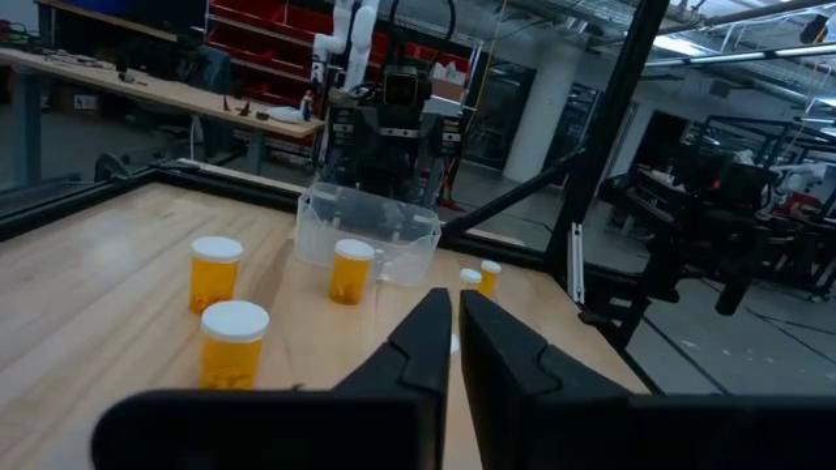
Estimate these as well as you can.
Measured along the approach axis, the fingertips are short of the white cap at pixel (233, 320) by 0.159 m.
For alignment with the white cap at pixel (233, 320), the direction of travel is left.
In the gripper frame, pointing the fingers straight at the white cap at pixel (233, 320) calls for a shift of 0.141 m to the left and 0.096 m down.
